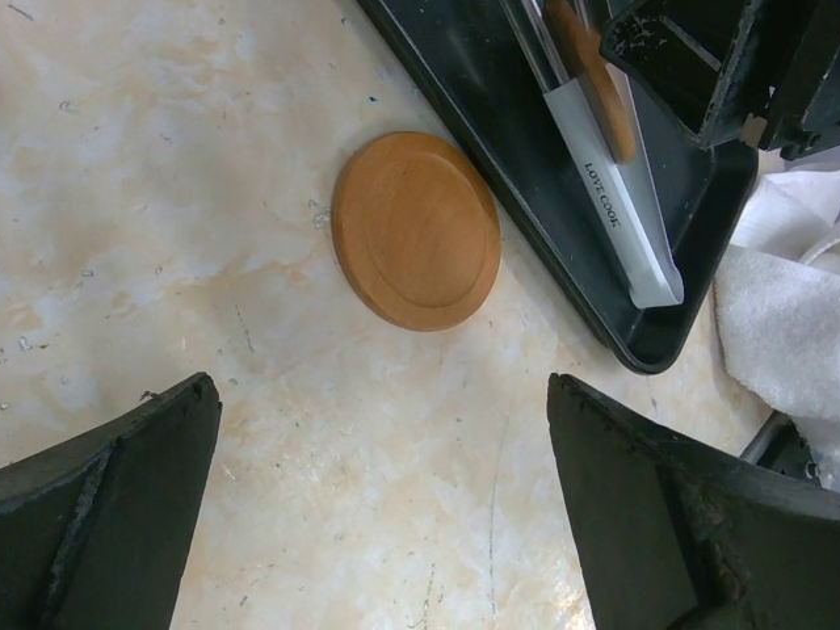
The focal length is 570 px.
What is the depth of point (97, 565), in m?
0.086
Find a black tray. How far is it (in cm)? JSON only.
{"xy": [452, 40], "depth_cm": 28.1}
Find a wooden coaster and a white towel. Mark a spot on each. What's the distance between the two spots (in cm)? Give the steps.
Wooden coaster: pixel (412, 213), depth ≈ 25.1 cm
White towel: pixel (823, 282), depth ≈ 37.1 cm
Offset in the image plane ≈ 27.9 cm
Depth offset = 37.1 - 25.1 = 12.0 cm
Distance = √(offset in the image plane² + depth offset²) = √(27.9² + 12.0²) = 30.4 cm
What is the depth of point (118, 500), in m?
0.093
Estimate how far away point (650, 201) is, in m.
0.321
